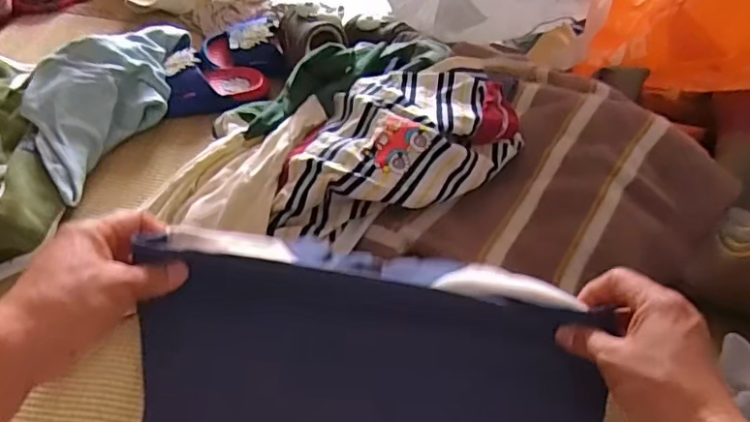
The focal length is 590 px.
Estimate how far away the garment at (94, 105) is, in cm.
70.3
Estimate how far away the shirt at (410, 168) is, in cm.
59.1
